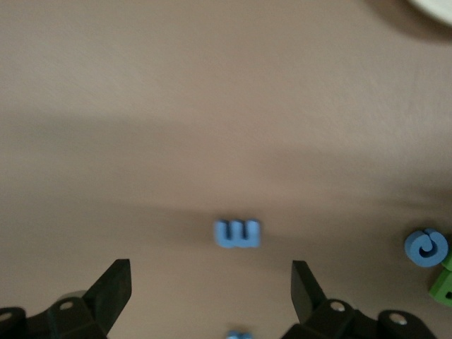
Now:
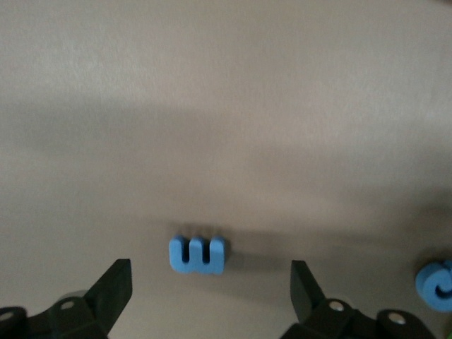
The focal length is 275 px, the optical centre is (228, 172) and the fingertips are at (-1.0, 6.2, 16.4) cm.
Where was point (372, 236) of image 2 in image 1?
[371, 212]
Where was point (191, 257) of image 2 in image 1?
[232, 235]
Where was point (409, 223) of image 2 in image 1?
[398, 201]
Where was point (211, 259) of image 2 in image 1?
[249, 236]
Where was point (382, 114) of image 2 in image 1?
[373, 119]
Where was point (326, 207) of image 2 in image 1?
[336, 192]
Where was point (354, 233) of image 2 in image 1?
[357, 211]
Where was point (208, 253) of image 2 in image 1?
[247, 231]
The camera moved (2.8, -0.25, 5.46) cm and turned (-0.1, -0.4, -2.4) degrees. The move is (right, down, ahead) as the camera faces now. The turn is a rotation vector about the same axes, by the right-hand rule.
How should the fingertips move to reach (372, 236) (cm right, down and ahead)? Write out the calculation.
Match in image 1: (371, 212)
Lens distortion: small
With the camera's turn undone = (371, 212) rotated by (0.1, 0.4, 2.4) degrees = (372, 218)
Parallax in y = 218 - 236 = -18 px
Pixels from centre = 218 - 172 = 46 px
Depth = (focal length · move down - pixels from centre · move ahead) / parallax = (275 · (-0.25) - 46 · 5.46) / (-18) = (-68.75 - 251.16) / (-18) = -319.91 / (-18) = 17.8 cm
Right of the camera = (x - centre x) · depth / focal length = (372 - 228) · 17.8 / 275 = 9.3 cm
Down from the camera = (y - centre y) · depth / focal length = (236 - 172) · 17.8 / 275 = 4.1 cm
From the fingertips = (right, down, depth) - fingertips = (9.3, 4.1, 17.8) - (-1.0, 6.2, 16.4) = (10.3, -2.1, 1.4) cm
Is that point where the fingertips would close? no
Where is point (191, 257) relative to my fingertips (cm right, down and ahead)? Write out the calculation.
Match in image 1: (232, 235)
Lens distortion: small
With the camera's turn undone = (232, 235) rotated by (0.1, 0.4, 2.4) degrees = (231, 235)
Parallax in x = 231 - 191 = 40 px
Pixels from centre = 231 - 228 = 3 px
Depth = (focal length · move right - pixels from centre · move ahead) / parallax = (275 · 2.8 - 3 · 5.46) / 40 = (770 - 16.38) / 40 = 753.62 / 40 = 18.8 cm
Right of the camera = (x - centre x) · depth / focal length = (191 - 228) · 18.8 / 275 = -2.5 cm
Down from the camera = (y - centre y) · depth / focal length = (257 - 172) · 18.8 / 275 = 5.8 cm
From the fingertips = (right, down, depth) - fingertips = (-2.5, 5.8, 18.8) - (-1.0, 6.2, 16.4) = (-1.5, -0.4, 2.4) cm
Is that point where the fingertips would close? no
